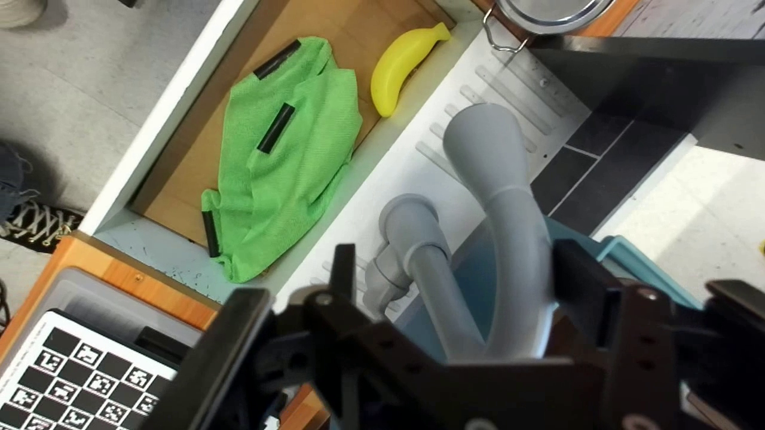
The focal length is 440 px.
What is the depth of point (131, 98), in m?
0.838
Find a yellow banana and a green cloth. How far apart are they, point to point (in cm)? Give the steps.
Yellow banana: pixel (403, 65), depth ~ 40.7 cm
Green cloth: pixel (293, 160), depth ~ 40.5 cm
Gap in the image plane ~ 13.6 cm
Depth gap = 40.7 - 40.5 = 0.2 cm
Straight-line distance = sqrt(gap in the image plane**2 + depth gap**2) = sqrt(13.6**2 + 0.2**2) = 13.6 cm
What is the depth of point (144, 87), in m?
0.834
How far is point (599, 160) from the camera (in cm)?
32.2
